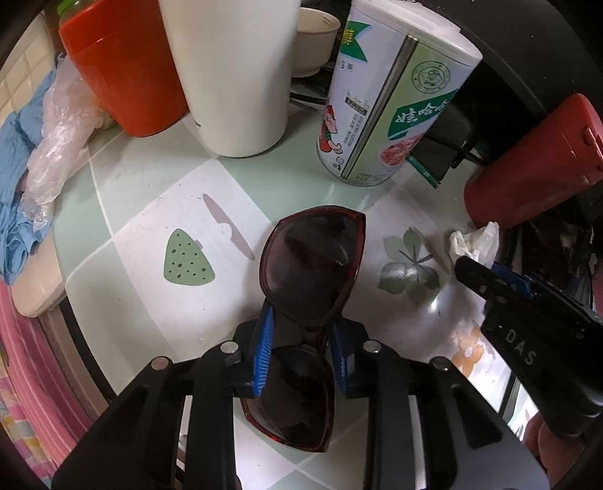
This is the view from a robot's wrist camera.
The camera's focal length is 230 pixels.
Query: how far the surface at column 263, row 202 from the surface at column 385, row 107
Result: Approximately 95 mm.
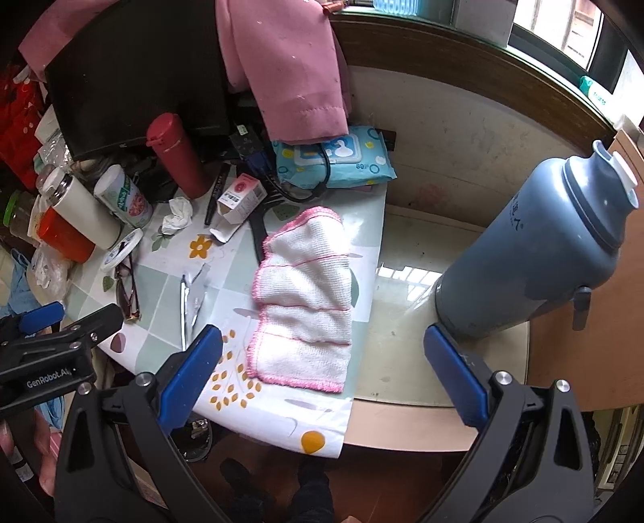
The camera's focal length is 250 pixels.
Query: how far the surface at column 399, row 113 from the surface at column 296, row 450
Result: Approximately 511 mm.
